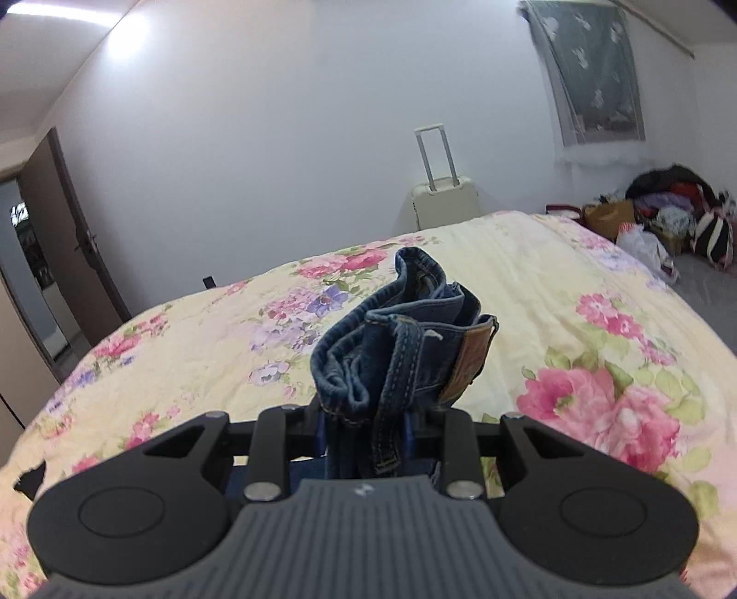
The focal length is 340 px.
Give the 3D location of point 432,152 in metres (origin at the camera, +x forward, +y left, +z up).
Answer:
(1.728, -0.372, 0.853)

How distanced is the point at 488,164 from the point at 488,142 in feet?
0.46

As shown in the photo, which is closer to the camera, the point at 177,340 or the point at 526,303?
the point at 526,303

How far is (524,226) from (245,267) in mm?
1854

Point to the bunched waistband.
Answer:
(406,332)

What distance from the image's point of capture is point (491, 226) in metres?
0.87

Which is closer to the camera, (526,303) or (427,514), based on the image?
(427,514)

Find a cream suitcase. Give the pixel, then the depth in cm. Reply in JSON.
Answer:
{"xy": [443, 197], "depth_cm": 178.1}

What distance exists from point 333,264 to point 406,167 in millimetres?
1217

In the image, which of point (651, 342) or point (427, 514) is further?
point (651, 342)

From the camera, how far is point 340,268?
3.000 ft

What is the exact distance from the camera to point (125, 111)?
1.67 meters

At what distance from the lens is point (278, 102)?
1723 millimetres

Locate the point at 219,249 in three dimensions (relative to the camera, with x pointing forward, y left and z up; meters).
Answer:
(2.149, 0.973, 0.399)

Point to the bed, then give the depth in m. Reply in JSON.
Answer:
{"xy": [576, 285], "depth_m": 0.517}

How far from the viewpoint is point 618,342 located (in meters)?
0.36

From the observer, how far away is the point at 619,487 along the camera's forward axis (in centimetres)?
4.7

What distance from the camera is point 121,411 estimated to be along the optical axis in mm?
613

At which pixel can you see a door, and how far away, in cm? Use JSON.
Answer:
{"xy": [78, 239], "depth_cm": 182.2}

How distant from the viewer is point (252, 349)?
27.16 inches

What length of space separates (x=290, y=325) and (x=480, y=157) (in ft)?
5.52
